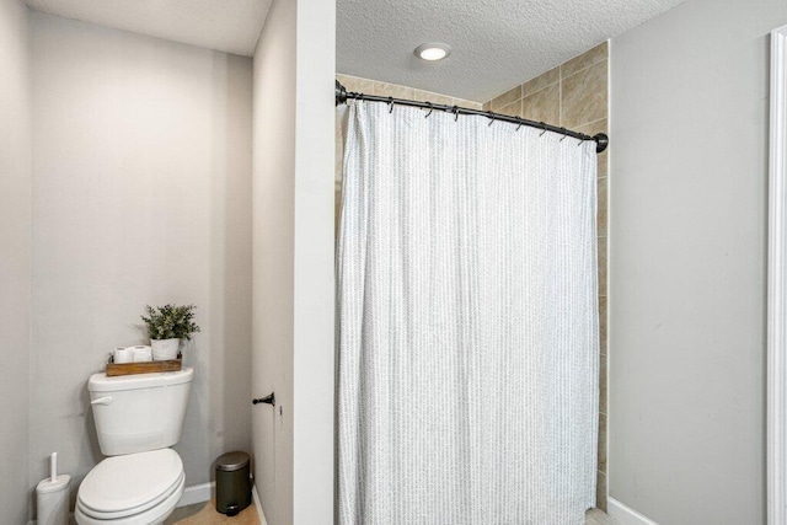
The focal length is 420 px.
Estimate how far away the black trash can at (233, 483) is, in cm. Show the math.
Endpoints: (232, 451), (233, 516)
True size ≈ 32.5 cm
Apparent size = sqrt((233 - 232)^2 + (516 - 451)^2) = 65 px
Depth = focal length * true size / apparent size = 420 * 32.5 / 65 = 210.0 cm
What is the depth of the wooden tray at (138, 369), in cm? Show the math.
Endpoints: (105, 370), (181, 366)
True size ≈ 36.5 cm
Apparent size = sqrt((181 - 105)^2 + (370 - 366)^2) = 76 px
Depth = focal length * true size / apparent size = 420 * 36.5 / 76 = 201.7 cm
